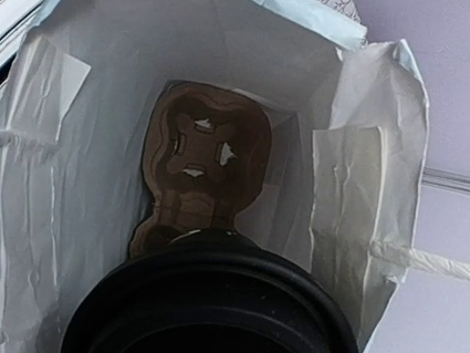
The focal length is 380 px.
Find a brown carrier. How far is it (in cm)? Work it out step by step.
Position in the image: (201, 161)
Edge pixels: (141, 167), (263, 185)
Apparent span = sqrt((263 - 141)^2 + (185 - 167)^2) = 123 px
True span: about 10.1 cm
Depth = focal length * true span / apparent span = 380 * 10.1 / 123 = 31.2 cm
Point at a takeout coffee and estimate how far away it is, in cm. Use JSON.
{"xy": [207, 333], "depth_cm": 8.3}
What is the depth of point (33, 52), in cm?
11.0
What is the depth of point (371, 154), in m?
0.107
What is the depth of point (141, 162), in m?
0.299
